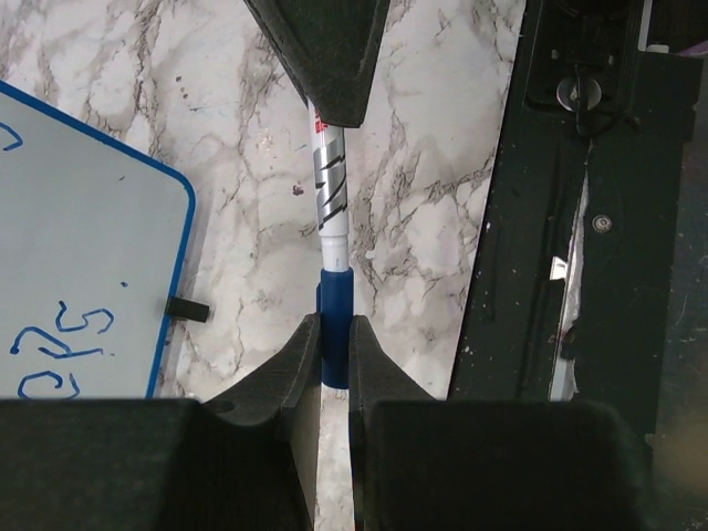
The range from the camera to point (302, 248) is 322 millimeters.
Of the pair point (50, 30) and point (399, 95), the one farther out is point (50, 30).
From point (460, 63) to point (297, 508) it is 344 millimeters.
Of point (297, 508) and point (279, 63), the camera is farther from point (279, 63).
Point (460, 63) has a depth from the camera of 335 millimeters.
